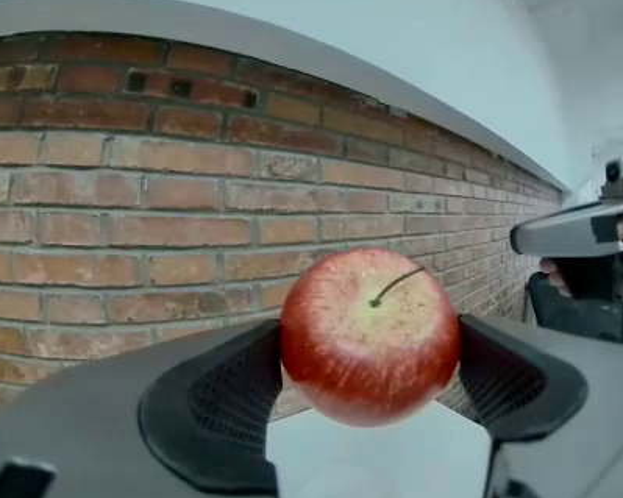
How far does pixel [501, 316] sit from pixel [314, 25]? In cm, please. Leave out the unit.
132.4

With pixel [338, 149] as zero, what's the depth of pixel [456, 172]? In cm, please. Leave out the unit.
18.3

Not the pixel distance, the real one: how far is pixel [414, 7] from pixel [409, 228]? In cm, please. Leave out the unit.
54.2

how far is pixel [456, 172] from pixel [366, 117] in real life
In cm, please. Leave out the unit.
39.3

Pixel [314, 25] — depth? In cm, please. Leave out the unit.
25.1

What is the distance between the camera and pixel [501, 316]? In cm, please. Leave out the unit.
91.1

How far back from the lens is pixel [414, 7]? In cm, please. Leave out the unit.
31.7

